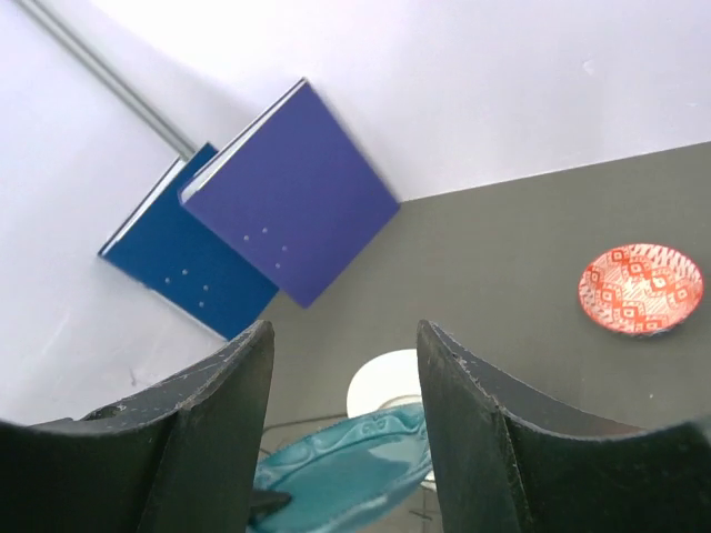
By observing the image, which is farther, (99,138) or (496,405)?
(99,138)

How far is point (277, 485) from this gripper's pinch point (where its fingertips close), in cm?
23.5

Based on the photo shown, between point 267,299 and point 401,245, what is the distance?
1.073 feet

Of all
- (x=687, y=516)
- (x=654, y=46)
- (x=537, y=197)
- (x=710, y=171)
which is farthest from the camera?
(x=537, y=197)

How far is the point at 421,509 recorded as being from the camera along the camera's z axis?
0.52 metres

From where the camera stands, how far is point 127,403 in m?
0.08

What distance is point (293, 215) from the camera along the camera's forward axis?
0.78m

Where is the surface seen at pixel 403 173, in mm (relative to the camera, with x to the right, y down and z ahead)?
(93, -185, 835)

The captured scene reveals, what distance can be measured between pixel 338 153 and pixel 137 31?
1.330 feet

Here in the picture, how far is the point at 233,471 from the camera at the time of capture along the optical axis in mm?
97

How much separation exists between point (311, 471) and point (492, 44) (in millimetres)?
565

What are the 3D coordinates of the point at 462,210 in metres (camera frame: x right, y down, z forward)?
(0.194, -0.108, 0.787)

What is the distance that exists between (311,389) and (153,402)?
68.1cm

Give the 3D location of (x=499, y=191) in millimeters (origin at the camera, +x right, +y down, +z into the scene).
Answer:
(253, -138, 763)

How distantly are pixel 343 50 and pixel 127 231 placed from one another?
19.09 inches

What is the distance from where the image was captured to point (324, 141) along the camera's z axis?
0.76 metres

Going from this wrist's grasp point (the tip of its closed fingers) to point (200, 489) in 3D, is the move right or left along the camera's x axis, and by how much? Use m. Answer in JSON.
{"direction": "left", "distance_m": 0.024}

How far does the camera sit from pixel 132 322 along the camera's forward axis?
860mm

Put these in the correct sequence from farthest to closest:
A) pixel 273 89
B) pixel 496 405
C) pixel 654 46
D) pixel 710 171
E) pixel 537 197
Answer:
1. pixel 273 89
2. pixel 537 197
3. pixel 710 171
4. pixel 654 46
5. pixel 496 405

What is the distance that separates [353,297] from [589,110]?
480mm

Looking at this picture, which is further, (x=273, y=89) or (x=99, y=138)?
(x=99, y=138)

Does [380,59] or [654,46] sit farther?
[380,59]

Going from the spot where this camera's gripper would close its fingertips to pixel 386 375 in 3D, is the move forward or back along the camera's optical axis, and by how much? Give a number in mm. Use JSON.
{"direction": "forward", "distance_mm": 282}

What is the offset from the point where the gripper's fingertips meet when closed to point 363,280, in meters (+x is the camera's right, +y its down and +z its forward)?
(0.020, -0.001, 0.677)

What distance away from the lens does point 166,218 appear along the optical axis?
800 millimetres

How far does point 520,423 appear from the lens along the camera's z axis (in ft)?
0.22

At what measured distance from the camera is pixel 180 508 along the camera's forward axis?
6.8 centimetres
